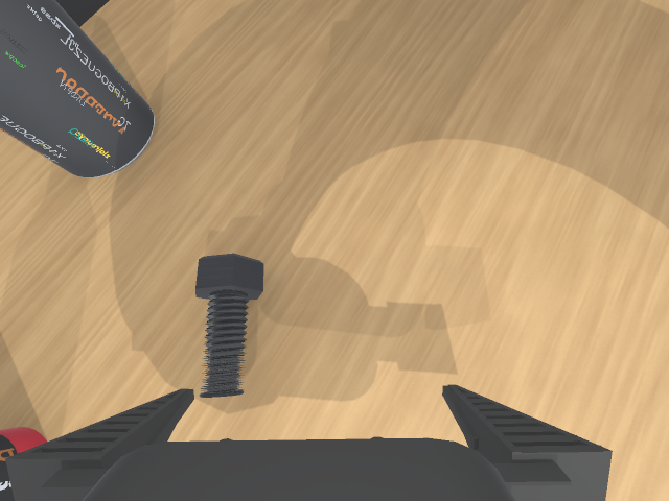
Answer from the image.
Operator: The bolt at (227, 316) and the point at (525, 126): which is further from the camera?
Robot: point at (525, 126)
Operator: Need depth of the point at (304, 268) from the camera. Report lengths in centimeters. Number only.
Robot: 17.3
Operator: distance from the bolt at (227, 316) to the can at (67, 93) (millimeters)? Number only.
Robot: 151
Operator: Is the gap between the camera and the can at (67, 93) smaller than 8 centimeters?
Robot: no
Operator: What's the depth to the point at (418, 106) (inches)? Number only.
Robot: 7.9
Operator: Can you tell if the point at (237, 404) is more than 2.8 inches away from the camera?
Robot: yes
